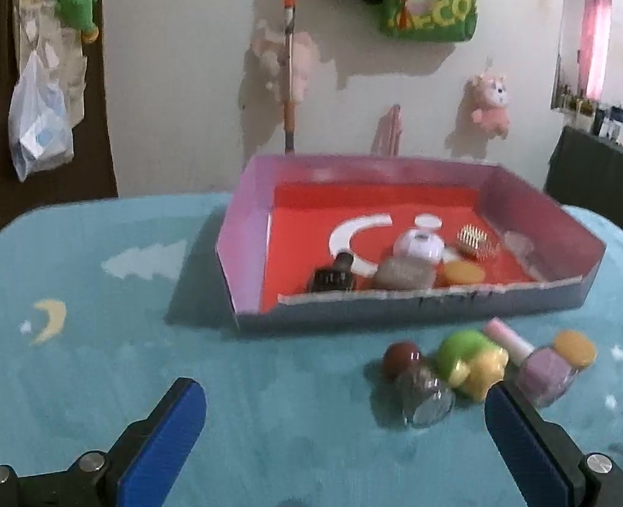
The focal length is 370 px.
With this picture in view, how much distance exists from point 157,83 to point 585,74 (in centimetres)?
173.5

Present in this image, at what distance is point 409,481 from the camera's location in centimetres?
16.3

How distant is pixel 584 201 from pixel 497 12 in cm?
81.7

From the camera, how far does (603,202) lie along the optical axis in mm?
1075

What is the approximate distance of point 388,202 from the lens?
445 millimetres

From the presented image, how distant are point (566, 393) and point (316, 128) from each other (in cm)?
123.3

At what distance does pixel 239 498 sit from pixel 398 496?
0.081 meters

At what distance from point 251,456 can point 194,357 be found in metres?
0.089

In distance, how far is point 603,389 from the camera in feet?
0.653

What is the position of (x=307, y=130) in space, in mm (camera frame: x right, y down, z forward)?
(-19, -442, 1299)

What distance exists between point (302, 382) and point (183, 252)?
204 mm

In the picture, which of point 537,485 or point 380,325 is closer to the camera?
point 537,485

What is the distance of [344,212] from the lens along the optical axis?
439 mm

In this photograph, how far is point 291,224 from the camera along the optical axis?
41.2 centimetres

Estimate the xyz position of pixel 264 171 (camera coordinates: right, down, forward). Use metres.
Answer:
(-0.055, -0.096, 0.427)

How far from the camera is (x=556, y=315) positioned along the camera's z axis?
10.89 inches

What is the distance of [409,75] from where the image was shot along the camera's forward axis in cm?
120.7

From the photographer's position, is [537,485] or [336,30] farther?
[336,30]

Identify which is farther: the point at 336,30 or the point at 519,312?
the point at 336,30

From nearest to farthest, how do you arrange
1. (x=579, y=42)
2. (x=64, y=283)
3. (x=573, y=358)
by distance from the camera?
(x=573, y=358), (x=64, y=283), (x=579, y=42)

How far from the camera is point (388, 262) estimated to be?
30.9cm

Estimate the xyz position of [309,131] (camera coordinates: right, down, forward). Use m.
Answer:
(-0.012, -0.440, 1.299)

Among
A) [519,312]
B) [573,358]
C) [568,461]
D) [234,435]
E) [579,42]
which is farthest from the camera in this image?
[579,42]
